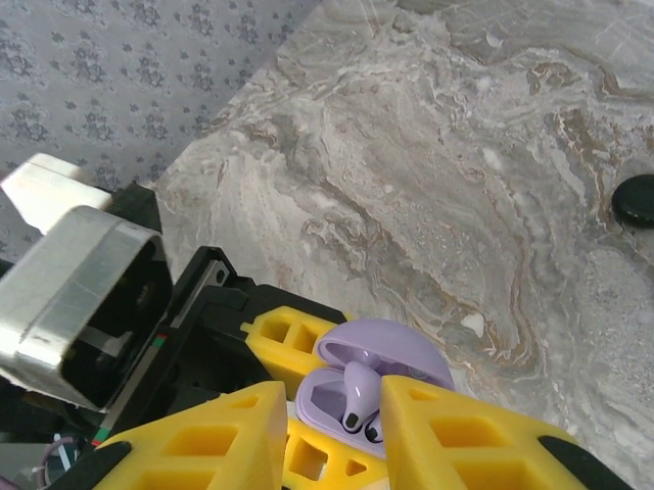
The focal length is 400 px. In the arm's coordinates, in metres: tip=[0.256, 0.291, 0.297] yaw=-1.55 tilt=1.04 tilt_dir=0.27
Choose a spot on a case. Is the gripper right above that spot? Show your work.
Case: pixel (333, 393)
Where the gripper would land: (376, 416)
Gap right in the picture: about -0.016 m
Gap up in the picture: about 0.009 m
Picture right, in the arm's axes = (cos(yaw), sin(yaw)) = (cos(-1.55), sin(-1.55)) = (0.021, -1.000)
Picture up, in the arm's axes = (-sin(yaw), cos(yaw)) = (1.000, 0.021)
Move = gap right * picture right + gap up * picture up = -0.016 * (0.021, -1.000) + 0.009 * (1.000, 0.021) = (0.009, 0.016) m
Target = tip + move = (0.256, 0.291) + (0.009, 0.016) = (0.265, 0.307) m
Distance to move = sqrt(0.009^2 + 0.016^2) = 0.018 m
Lined up (within 0.02 m)? 0.018 < 0.02, so yes
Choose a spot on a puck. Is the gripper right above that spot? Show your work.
Puck: pixel (639, 198)
Where the gripper would land: (376, 416)
Gap right in the picture: about 0.177 m
Gap up in the picture: about 0.184 m
Picture right, in the arm's axes = (cos(yaw), sin(yaw)) = (cos(-1.55), sin(-1.55)) = (0.021, -1.000)
Picture up, in the arm's axes = (-sin(yaw), cos(yaw)) = (1.000, 0.021)
Move = gap right * picture right + gap up * picture up = 0.177 * (0.021, -1.000) + 0.184 * (1.000, 0.021) = (0.188, -0.173) m
Target = tip + move = (0.256, 0.291) + (0.188, -0.173) = (0.444, 0.118) m
Distance to move = sqrt(0.188^2 + (-0.173)^2) = 0.255 m
Lined up (within 0.02 m)? 0.255 >= 0.02, so no
